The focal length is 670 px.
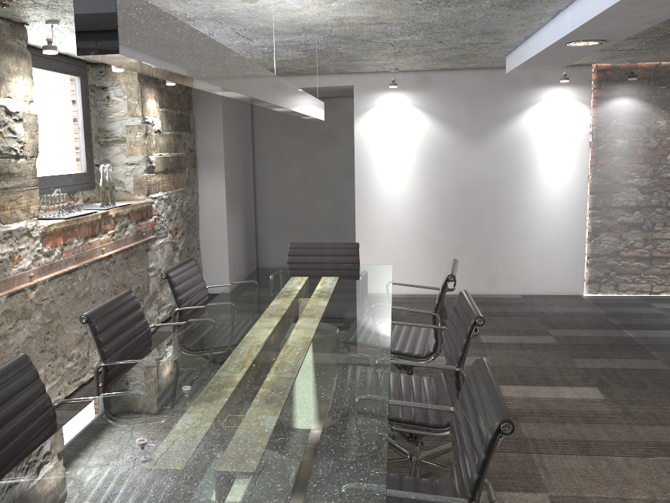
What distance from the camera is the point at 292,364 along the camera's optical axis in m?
2.36

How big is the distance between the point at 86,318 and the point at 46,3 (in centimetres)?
152

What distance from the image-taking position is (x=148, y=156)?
530 cm

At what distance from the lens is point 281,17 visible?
3.52 meters

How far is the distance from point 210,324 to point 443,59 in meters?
3.48

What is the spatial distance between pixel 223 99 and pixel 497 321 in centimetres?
335

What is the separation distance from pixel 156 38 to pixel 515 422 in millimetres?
2963

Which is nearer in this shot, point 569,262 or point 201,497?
point 201,497

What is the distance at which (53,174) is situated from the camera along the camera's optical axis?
4.58 metres

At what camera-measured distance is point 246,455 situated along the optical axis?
5.49ft

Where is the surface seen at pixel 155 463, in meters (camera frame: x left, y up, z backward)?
(0.44, -0.52, -1.64)

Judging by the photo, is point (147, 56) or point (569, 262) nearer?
point (147, 56)

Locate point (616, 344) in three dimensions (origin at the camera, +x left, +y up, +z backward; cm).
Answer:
(-204, -67, -491)

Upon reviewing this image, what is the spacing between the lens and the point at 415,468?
281 centimetres

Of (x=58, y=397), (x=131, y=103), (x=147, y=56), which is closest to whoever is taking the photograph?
(x=147, y=56)

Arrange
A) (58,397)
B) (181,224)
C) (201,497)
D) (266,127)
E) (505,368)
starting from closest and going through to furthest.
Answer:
(201,497)
(58,397)
(505,368)
(181,224)
(266,127)

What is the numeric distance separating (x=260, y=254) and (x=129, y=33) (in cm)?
702

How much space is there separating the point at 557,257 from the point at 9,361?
5.40 meters

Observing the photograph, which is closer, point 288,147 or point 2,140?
point 2,140

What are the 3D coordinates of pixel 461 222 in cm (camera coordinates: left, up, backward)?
(-122, 28, -646)

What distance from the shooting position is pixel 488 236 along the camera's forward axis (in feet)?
21.2

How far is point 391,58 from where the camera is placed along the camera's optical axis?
5333 mm

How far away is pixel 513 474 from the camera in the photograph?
3.02m
